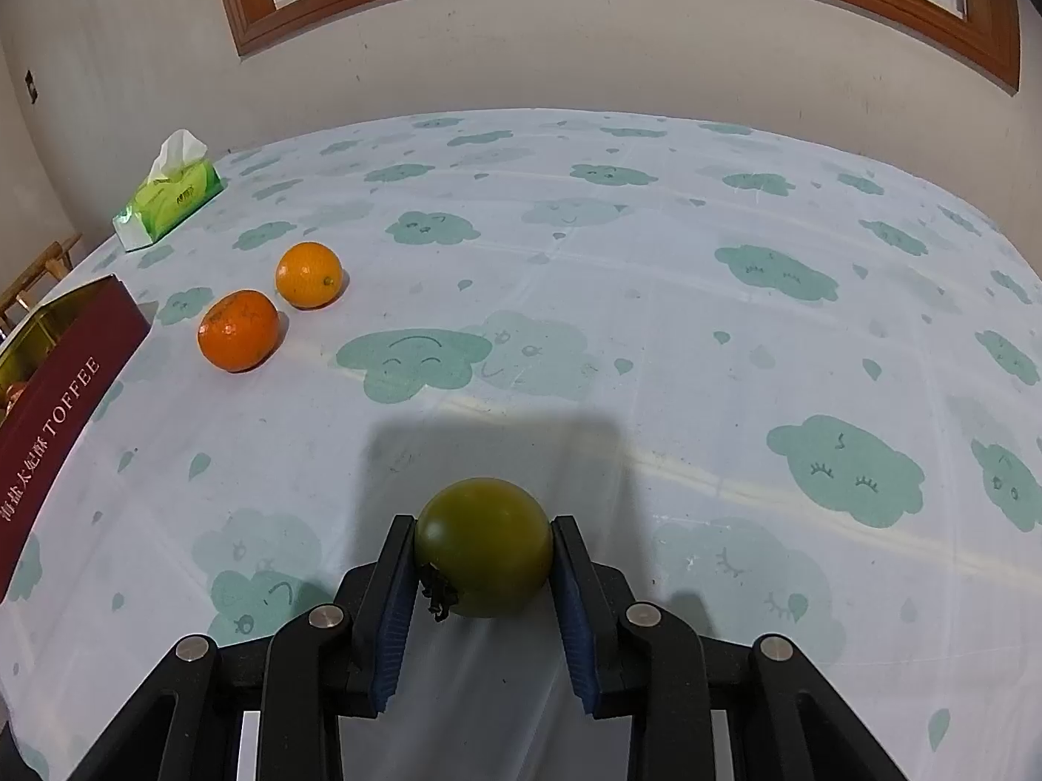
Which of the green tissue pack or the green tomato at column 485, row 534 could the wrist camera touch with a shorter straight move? the green tomato
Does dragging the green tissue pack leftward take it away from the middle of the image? yes
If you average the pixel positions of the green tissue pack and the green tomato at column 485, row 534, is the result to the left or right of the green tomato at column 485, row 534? left
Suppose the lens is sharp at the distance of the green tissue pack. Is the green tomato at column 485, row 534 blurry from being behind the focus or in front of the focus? in front of the focus
